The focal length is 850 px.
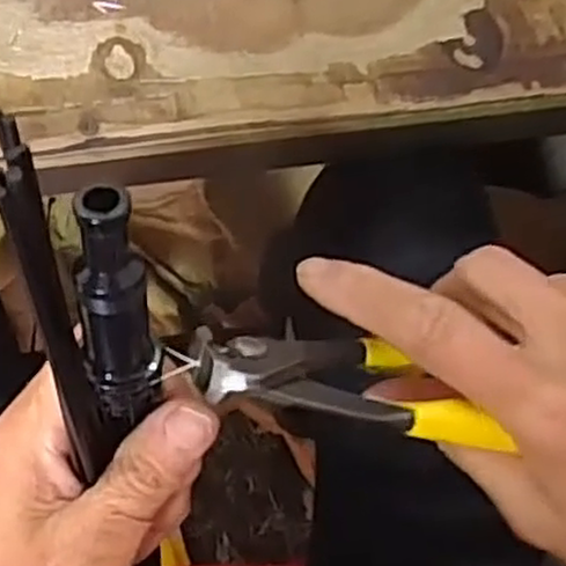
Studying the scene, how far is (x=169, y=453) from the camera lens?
242mm

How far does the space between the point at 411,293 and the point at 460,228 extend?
9.55 inches

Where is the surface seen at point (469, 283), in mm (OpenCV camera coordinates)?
(55, 0, 274)

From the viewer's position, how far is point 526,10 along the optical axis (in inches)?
17.24

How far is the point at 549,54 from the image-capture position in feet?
1.413

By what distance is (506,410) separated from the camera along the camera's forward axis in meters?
0.243

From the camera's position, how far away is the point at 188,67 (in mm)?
403

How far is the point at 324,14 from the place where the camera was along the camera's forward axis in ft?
1.391

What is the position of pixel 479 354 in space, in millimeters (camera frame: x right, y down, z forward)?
(52, 20, 246)

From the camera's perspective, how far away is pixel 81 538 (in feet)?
0.784

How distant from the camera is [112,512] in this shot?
0.241m

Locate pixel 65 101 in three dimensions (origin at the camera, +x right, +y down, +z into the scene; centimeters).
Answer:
(-10.2, -8.5, 38.7)

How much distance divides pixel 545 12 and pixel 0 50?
0.262m

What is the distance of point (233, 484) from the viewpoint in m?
1.058
